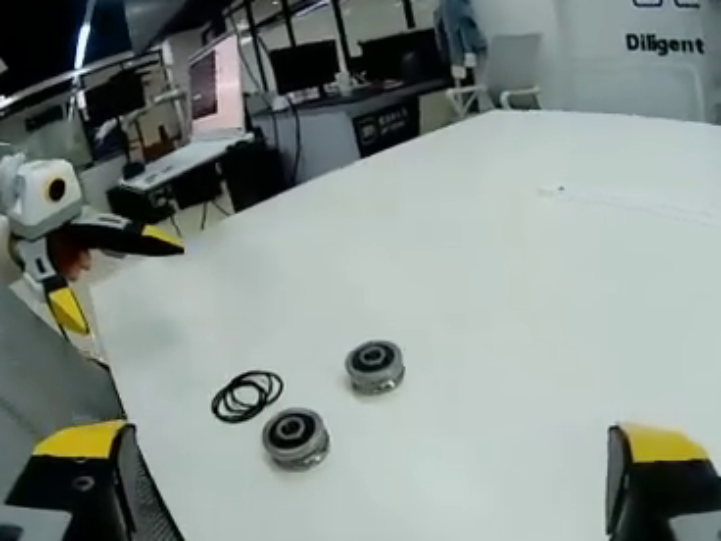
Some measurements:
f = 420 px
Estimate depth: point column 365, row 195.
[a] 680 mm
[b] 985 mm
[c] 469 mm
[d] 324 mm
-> a
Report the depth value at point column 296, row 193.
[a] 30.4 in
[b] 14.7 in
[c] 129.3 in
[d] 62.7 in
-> a
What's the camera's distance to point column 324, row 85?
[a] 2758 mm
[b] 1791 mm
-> a
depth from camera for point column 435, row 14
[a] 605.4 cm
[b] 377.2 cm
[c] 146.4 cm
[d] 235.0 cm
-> d
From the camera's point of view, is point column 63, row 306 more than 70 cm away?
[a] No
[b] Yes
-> a
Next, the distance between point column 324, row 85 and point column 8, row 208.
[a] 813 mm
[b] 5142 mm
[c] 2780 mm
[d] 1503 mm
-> c
